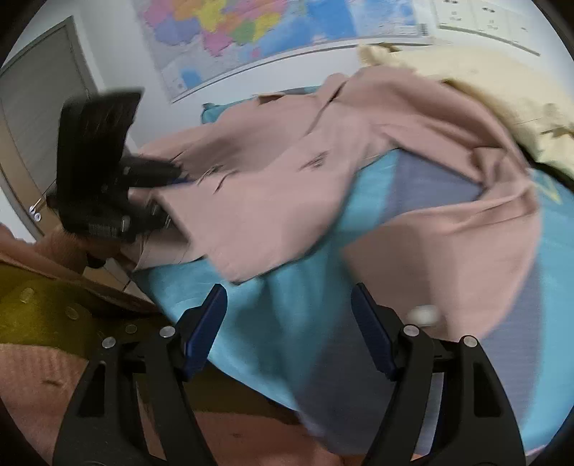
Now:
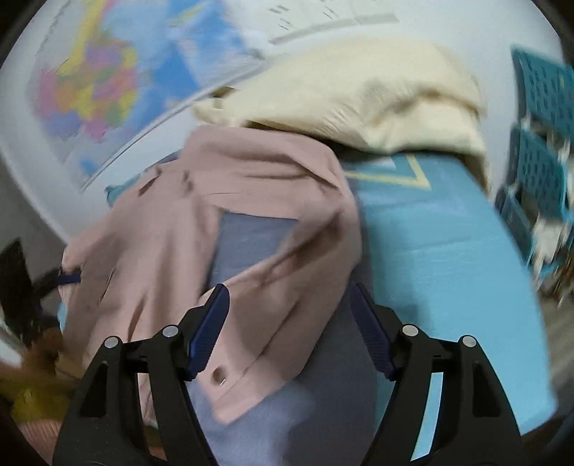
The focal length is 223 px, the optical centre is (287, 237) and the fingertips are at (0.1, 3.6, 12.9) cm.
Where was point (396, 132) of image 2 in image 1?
[548, 150]
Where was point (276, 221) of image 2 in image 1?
[454, 176]
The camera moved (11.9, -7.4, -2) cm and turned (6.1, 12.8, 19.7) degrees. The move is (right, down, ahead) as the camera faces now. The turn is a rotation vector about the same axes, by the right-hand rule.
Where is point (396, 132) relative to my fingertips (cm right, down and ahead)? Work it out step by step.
Match in image 1: (548, 150)
Lens distortion: too large to triangulate
Estimated depth ~ 19.4 cm
Right of the camera ~ 11.5 cm
Down from the camera ~ -11.0 cm
Offset = (right, down, depth) - fingertips = (11.5, -11.0, 19.4) - (0.1, 3.6, 12.9) = (11.4, -14.6, 6.5) cm
Would the fingertips close on that exact spot? no
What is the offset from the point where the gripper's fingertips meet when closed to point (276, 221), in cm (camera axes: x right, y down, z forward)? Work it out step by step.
Match in image 1: (454, 176)
Lens distortion: too large to triangulate
Estimated depth ~ 26.6 cm
Right of the camera = (x - centre x) * depth / focal length = (276 - 287) * 26.6 / 223 = -1.3 cm
Down from the camera = (y - centre y) * depth / focal length = (221 - 237) * 26.6 / 223 = -1.9 cm
Offset = (right, down, depth) - fingertips = (-1.3, -1.9, 26.6) - (0.1, 3.6, 12.9) = (-1.4, -5.5, 13.7) cm
Would the fingertips close on that exact spot? no
